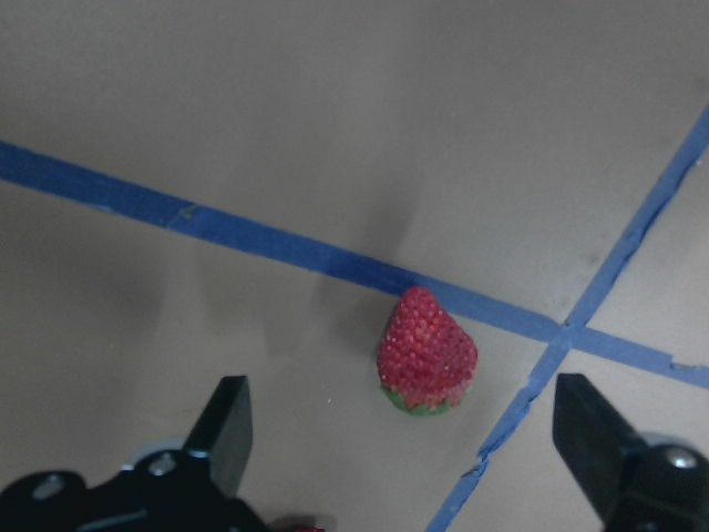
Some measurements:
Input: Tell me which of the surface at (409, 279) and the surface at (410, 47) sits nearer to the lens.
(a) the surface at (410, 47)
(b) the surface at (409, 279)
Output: a
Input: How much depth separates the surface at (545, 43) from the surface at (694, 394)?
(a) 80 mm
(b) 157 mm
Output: a
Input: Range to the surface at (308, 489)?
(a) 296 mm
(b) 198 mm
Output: b
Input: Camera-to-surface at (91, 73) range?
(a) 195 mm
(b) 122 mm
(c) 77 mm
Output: b
